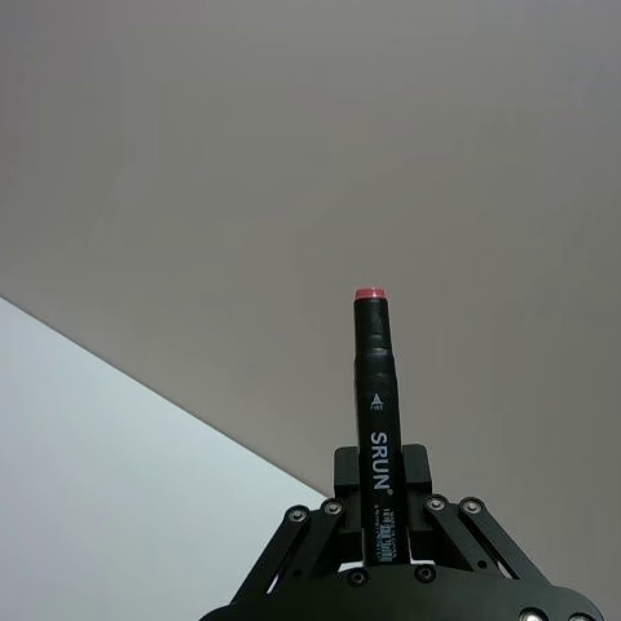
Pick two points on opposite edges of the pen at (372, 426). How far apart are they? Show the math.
True span ≈ 1.3 cm
Edges: (358, 427), (399, 425)
Span in pixels = √((399 − 358)² + (427 − 425)²) = 41 px
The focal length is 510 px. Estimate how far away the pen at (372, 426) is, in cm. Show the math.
Depth = focal length × true span ÷ span in pixels = 510 × 1.3 ÷ 41 = 16.2 cm
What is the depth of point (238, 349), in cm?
55.1
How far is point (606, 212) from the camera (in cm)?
39.4
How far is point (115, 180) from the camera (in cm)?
55.1
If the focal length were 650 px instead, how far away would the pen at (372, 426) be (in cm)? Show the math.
Depth = focal length × true span ÷ span in pixels = 650 × 1.3 ÷ 41 = 20.6 cm
